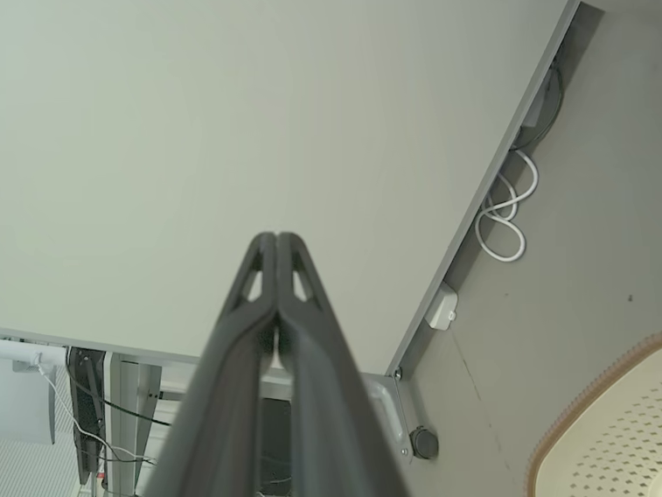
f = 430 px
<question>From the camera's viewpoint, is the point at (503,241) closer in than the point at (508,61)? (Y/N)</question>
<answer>N</answer>
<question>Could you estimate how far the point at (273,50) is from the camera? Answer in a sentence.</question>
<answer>The range from the camera to the point at (273,50) is 63.3 cm.</answer>
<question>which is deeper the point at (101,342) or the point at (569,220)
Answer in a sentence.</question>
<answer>Given the point at (101,342) and the point at (569,220), the farther one from the lens is the point at (101,342).</answer>
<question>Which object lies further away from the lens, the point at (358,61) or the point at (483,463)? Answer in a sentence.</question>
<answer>From the camera's viewpoint, the farther of the point at (358,61) and the point at (483,463) is the point at (483,463).</answer>
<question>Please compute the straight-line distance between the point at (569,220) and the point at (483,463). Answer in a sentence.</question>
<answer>The segment joining the point at (569,220) and the point at (483,463) has a length of 46.3 cm.</answer>
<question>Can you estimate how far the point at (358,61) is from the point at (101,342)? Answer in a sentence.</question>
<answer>A string stretched from the point at (101,342) to the point at (358,61) would measure 80.5 cm.</answer>
